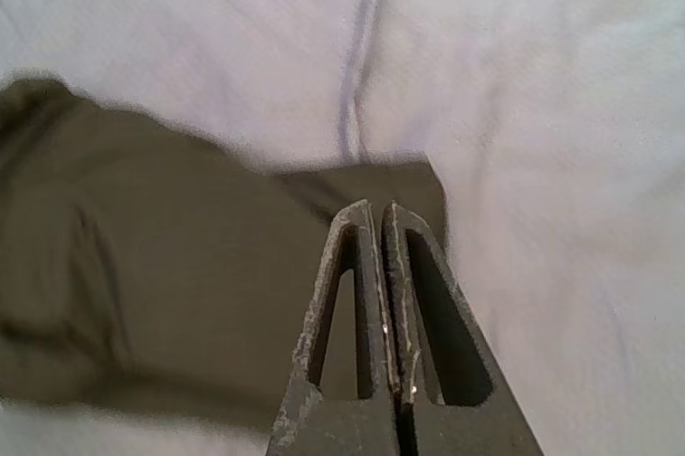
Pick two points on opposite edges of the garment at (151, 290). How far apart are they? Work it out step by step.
Physical size ≈ 19.7 cm
Edge pixels: (125, 408), (187, 133)
Size in pixels = √((187 - 125)² + (408 - 133)²) = 282 px
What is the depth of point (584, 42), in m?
0.488
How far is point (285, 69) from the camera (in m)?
0.499
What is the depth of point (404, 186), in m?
0.415
